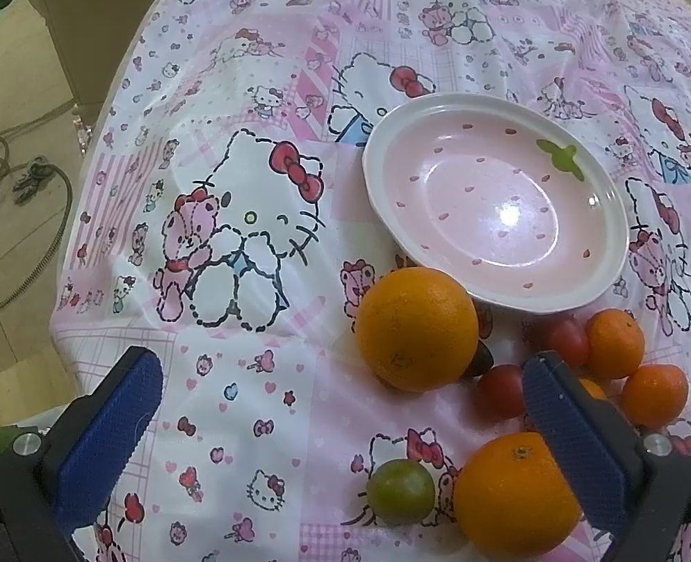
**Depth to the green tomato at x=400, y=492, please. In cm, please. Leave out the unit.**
16.9

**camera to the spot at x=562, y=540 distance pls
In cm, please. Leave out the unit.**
14.5

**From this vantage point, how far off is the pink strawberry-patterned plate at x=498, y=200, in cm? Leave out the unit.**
29.7

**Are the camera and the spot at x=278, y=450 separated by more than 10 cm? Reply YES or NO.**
YES.

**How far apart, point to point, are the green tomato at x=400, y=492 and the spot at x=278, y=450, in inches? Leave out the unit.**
2.3

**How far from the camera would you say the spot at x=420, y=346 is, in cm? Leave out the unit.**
19.1

